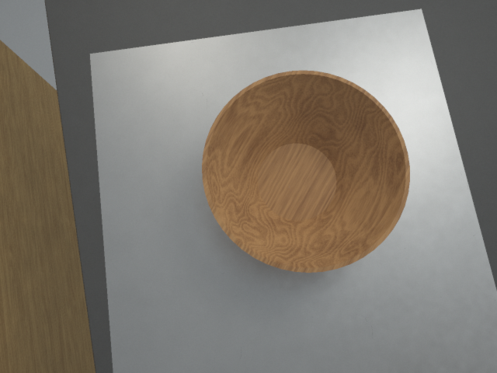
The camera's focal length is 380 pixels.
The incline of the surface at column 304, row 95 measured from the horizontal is 54 deg.
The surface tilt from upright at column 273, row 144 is 41 deg.
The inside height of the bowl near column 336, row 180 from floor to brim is 7 centimeters.
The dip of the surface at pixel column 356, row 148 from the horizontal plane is 51 deg.
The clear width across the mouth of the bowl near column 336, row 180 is 21 centimeters.
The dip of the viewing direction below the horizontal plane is 79 deg.
